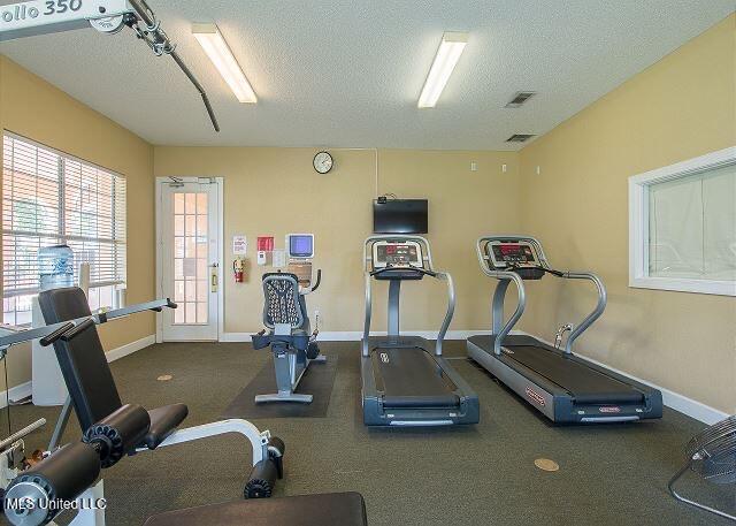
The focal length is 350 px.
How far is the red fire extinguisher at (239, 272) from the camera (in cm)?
528.9
